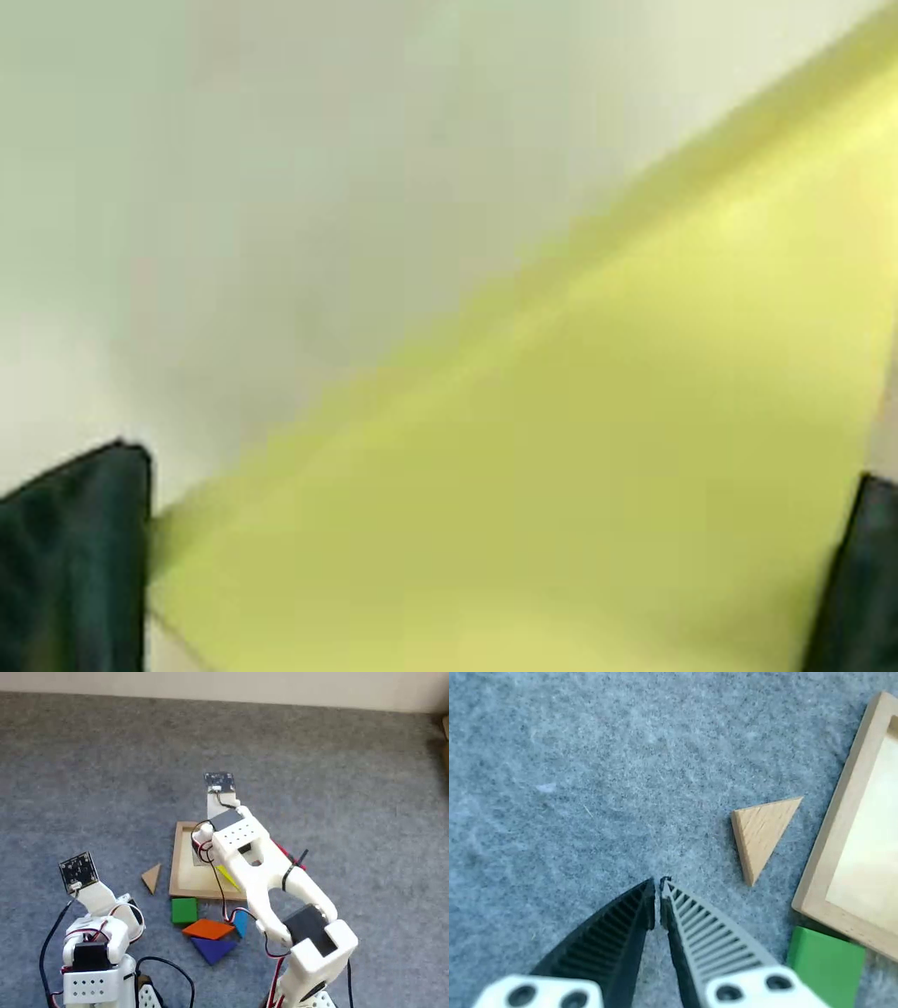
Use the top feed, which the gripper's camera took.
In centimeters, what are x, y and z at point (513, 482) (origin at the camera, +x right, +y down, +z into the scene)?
(0.4, 1.0, 10.9)

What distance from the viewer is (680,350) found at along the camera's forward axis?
106 millimetres

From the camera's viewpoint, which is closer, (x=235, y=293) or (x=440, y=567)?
(x=440, y=567)

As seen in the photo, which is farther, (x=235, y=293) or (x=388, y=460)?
(x=235, y=293)

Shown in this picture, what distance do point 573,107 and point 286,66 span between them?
0.97 inches

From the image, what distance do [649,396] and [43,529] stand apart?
0.140 feet

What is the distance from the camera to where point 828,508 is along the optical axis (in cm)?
11.2

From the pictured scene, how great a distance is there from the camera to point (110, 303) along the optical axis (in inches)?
5.40

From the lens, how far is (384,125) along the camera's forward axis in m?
0.132

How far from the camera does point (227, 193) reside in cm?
13.4

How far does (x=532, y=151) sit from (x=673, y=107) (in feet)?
0.040

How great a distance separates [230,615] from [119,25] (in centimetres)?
5.1

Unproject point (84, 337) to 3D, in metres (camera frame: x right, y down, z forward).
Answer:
(-0.033, 0.000, 0.138)

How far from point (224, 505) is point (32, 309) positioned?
0.036 metres

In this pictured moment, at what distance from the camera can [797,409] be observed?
10.9 cm

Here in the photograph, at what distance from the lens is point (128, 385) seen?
0.459 feet

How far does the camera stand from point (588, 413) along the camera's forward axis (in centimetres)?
10.8

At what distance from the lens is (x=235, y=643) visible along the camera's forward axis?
0.114 metres

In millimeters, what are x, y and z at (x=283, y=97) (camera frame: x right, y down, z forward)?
(-14, -20, 131)
